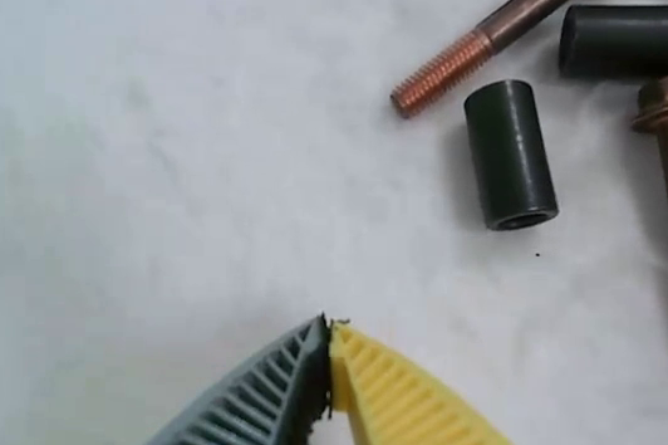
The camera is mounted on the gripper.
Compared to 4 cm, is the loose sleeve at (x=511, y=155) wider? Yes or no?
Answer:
no
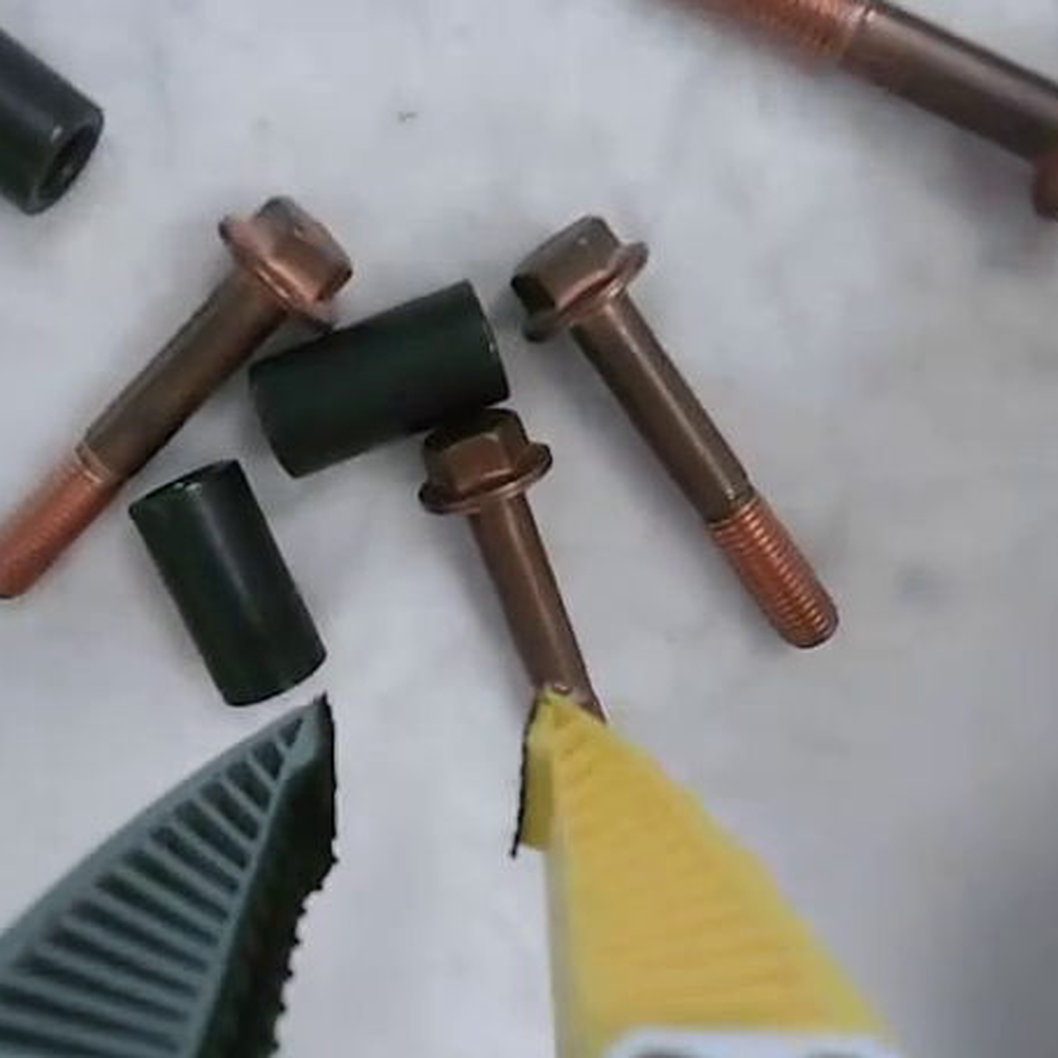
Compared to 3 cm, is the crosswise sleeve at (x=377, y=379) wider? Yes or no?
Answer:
no
